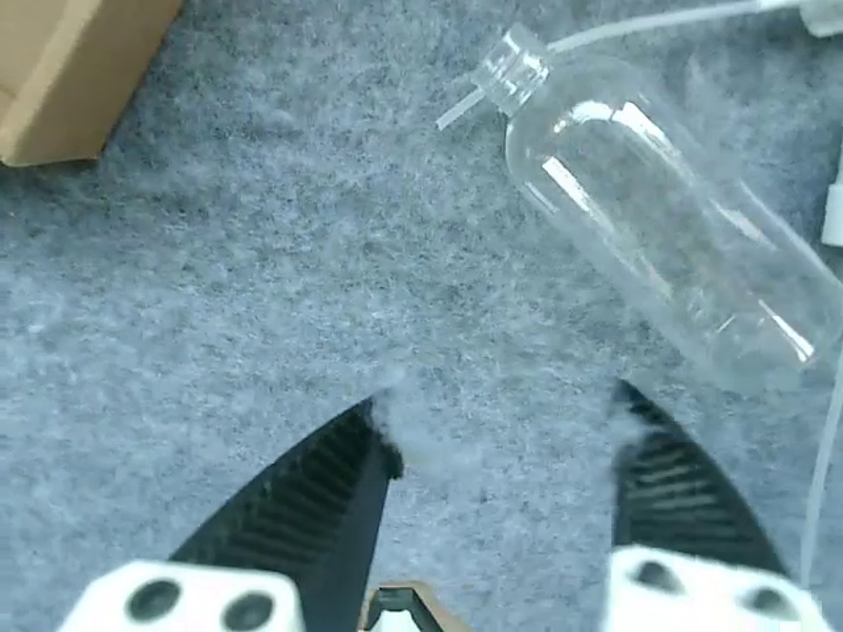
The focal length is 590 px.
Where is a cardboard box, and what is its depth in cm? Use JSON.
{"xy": [74, 55], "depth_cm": 14.0}
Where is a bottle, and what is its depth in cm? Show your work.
Position in the image: (603, 157)
Endpoints: (495, 46), (811, 363)
Apparent size = sqrt((811 - 495)^2 + (363 - 46)^2) = 448 px
True size: about 13.8 cm
Depth = focal length * true size / apparent size = 590 * 13.8 / 448 = 18.2 cm
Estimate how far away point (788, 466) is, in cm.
19.7
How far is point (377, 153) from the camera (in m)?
0.176
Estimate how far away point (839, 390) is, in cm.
19.0
